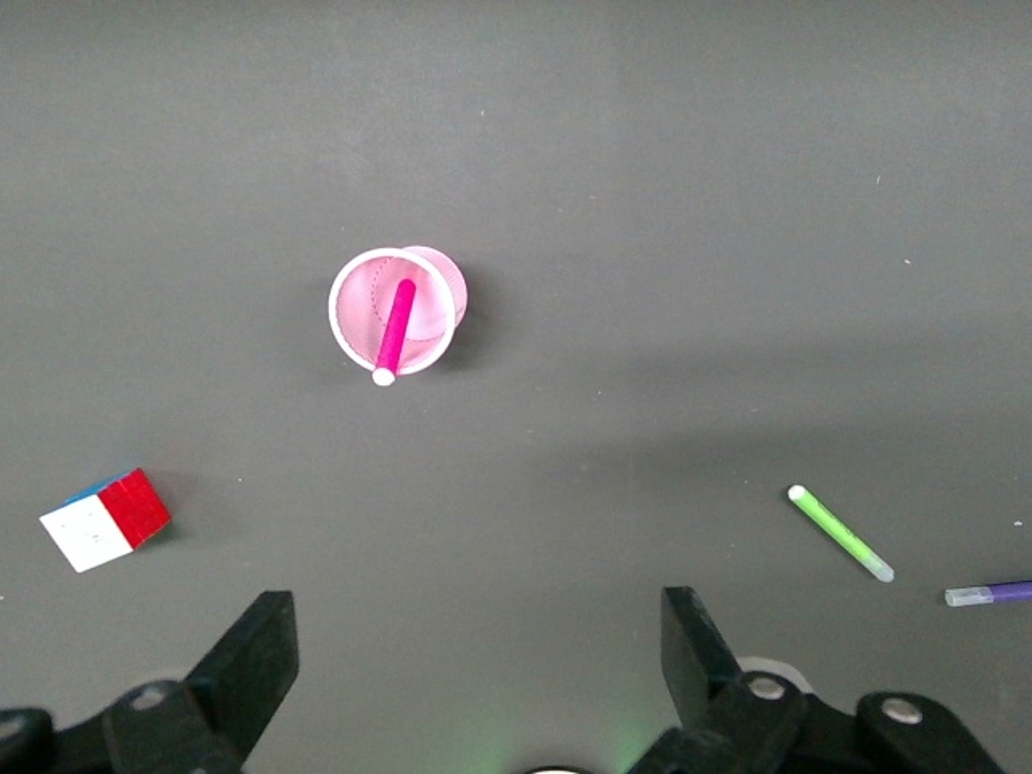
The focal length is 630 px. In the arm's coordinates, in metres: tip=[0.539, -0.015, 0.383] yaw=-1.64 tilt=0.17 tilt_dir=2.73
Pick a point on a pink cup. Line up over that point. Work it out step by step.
Pink cup: at (366, 282)
Where the gripper would land: (534, 353)
Gap right in the picture: about -0.127 m
Gap up in the picture: about 0.067 m
Picture right, in the arm's axes = (cos(yaw), sin(yaw)) = (cos(-1.64), sin(-1.64)) = (-0.069, -0.998)
Picture up, in the arm's axes = (-sin(yaw), cos(yaw)) = (0.998, -0.069)
Move = gap right * picture right + gap up * picture up = -0.127 * (-0.069, -0.998) + 0.067 * (0.998, -0.069) = (0.076, 0.122) m
Goal = tip + move = (0.539, -0.015) + (0.076, 0.122) = (0.615, 0.107) m
Distance to move = sqrt(0.076^2 + 0.122^2) = 0.144 m
Lined up before the move (within 0.02 m)? 0.144 >= 0.02, so no
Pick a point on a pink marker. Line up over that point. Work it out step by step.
Pink marker: at (389, 355)
Where the gripper would land: (534, 353)
Gap right in the picture: about -0.093 m
Gap up in the picture: about 0.024 m
Picture right, in the arm's axes = (cos(yaw), sin(yaw)) = (cos(-1.64), sin(-1.64)) = (-0.069, -0.998)
Picture up, in the arm's axes = (-sin(yaw), cos(yaw)) = (0.998, -0.069)
Move = gap right * picture right + gap up * picture up = -0.093 * (-0.069, -0.998) + 0.024 * (0.998, -0.069) = (0.030, 0.091) m
Goal = tip + move = (0.539, -0.015) + (0.030, 0.091) = (0.569, 0.076) m
Distance to move = sqrt(0.030^2 + 0.091^2) = 0.096 m
Lined up before the move (within 0.02 m)? 0.096 >= 0.02, so no
